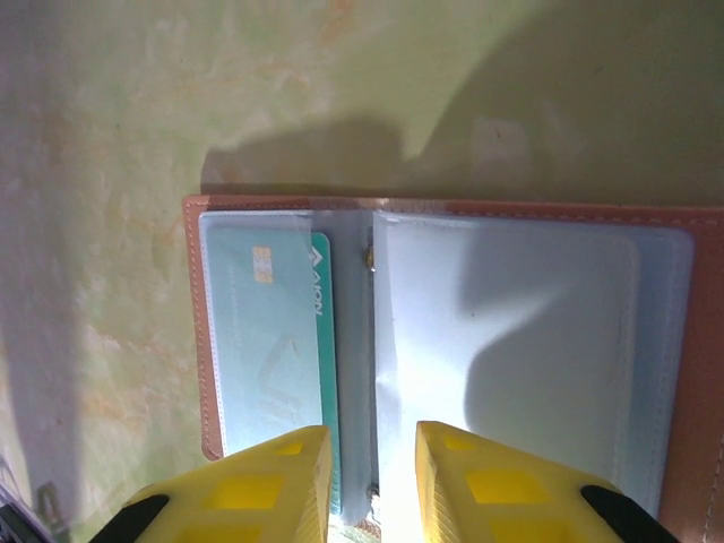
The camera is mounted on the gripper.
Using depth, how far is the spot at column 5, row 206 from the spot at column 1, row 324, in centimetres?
10.2 centimetres
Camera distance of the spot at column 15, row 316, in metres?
0.300 metres
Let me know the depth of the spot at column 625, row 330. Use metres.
0.080 metres
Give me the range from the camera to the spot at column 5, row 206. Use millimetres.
272 millimetres
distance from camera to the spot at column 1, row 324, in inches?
12.6 inches
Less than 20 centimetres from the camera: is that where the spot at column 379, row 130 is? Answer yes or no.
Yes
